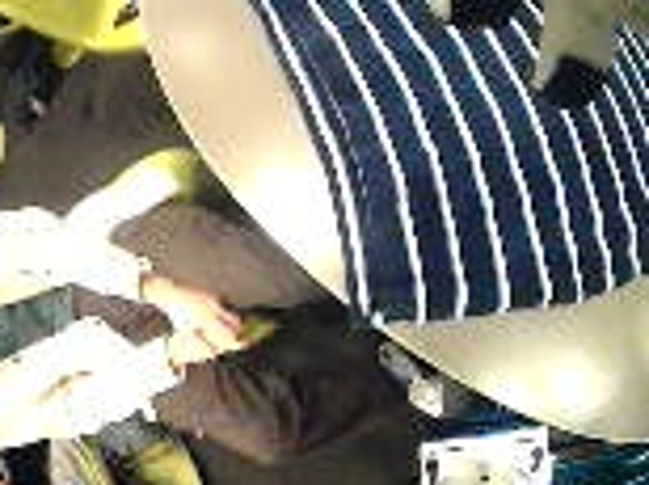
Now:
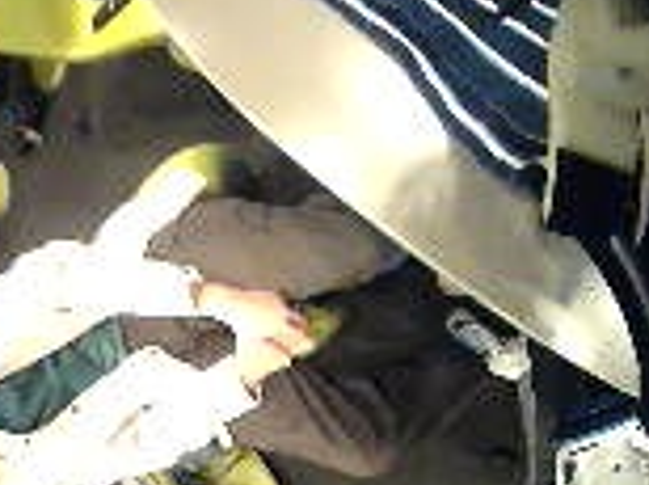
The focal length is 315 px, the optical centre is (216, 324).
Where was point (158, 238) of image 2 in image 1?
[122, 227]
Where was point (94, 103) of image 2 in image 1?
[101, 90]
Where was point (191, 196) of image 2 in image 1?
[161, 196]
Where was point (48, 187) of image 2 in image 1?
[39, 158]
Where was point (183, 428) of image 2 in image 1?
[112, 397]
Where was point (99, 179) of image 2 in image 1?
[87, 160]
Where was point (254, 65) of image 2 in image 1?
[194, 93]
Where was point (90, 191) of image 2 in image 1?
[76, 170]
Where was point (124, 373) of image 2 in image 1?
[67, 336]
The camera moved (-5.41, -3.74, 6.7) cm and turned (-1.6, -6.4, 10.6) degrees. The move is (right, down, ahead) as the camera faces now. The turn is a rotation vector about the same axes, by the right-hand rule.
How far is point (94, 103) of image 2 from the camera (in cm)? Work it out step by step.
Same point in image 1: (101, 90)
Lens distortion: too large to triangulate
Estimated depth: about 120.6 cm
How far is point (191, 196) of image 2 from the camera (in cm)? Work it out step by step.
Same point in image 1: (161, 196)
Lens distortion: too large to triangulate
Estimated depth: about 52.3 cm
